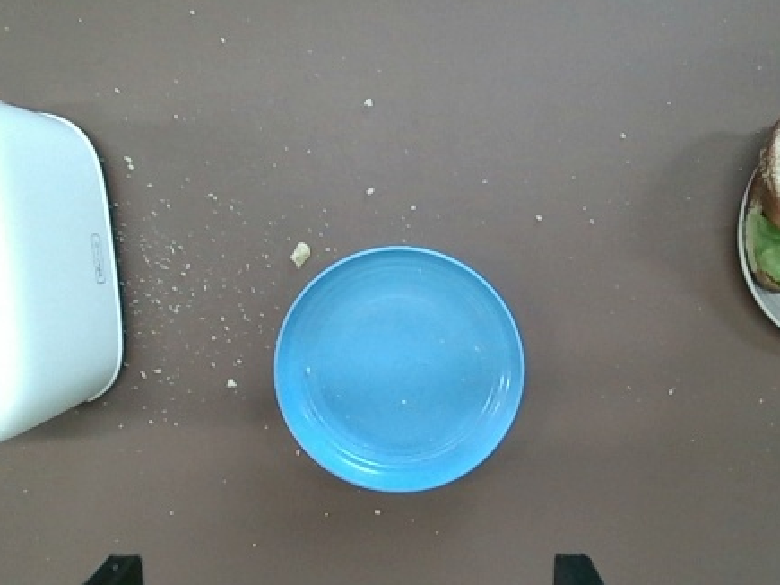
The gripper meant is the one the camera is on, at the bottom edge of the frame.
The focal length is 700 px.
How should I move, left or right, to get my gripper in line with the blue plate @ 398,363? Right for the blue plate @ 398,363.
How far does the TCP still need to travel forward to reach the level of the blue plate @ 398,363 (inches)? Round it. Roughly 16 in ahead of the tips.
